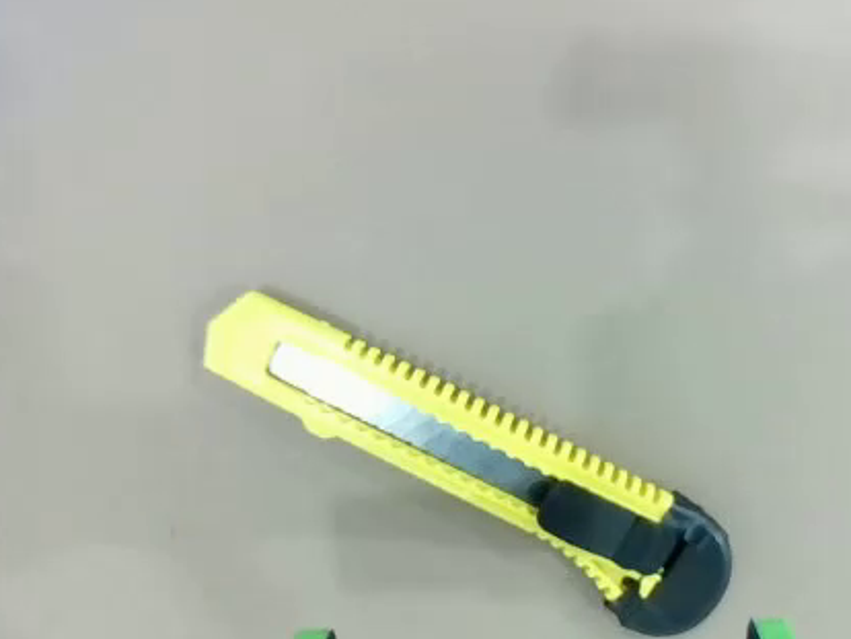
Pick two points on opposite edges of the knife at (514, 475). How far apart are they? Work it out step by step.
Physical span ~ 14.4 cm
Edge pixels: (233, 302), (718, 601)
Span in the image = sqrt((718 - 233)**2 + (601 - 302)**2) = 570 px
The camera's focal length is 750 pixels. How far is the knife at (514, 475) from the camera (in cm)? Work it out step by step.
Distance from the camera = focal length * physical span / span in the image = 750 * 14.4 / 570 = 18.9 cm
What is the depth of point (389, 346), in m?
0.177
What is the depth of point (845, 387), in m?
0.183
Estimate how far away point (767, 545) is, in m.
0.196
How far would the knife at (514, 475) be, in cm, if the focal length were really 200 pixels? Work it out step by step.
Distance from the camera = focal length * physical span / span in the image = 200 * 14.4 / 570 = 5.1 cm
